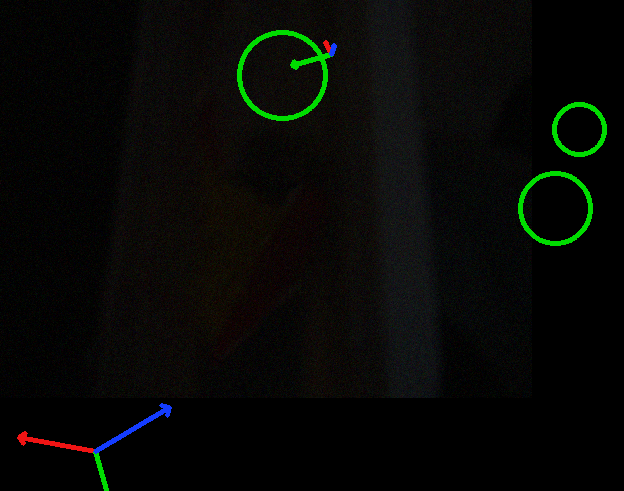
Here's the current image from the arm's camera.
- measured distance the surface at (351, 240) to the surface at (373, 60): 3cm
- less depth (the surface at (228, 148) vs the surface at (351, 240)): The surface at (351, 240)
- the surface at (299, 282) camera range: 13cm
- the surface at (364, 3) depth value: 12cm
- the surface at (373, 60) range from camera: 11cm
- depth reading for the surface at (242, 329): 12cm
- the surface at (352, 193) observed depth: 10cm
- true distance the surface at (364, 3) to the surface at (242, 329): 7cm
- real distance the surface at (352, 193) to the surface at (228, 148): 5cm
